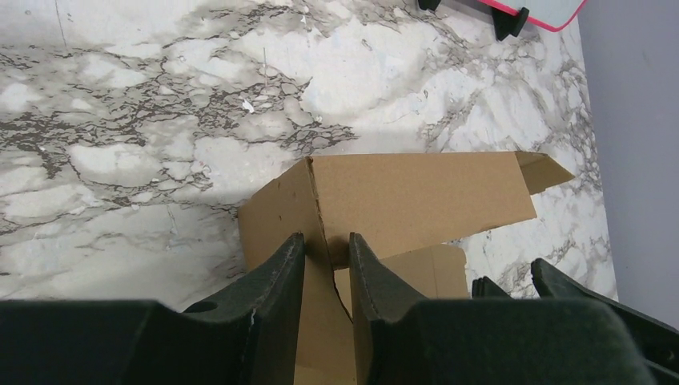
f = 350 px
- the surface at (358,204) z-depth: 0.157 m.
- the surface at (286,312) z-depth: 0.101 m.
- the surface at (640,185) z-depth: 0.590 m.
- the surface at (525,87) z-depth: 0.465 m.
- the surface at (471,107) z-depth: 0.381 m.
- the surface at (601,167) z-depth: 0.629 m.
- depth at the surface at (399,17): 0.322 m.
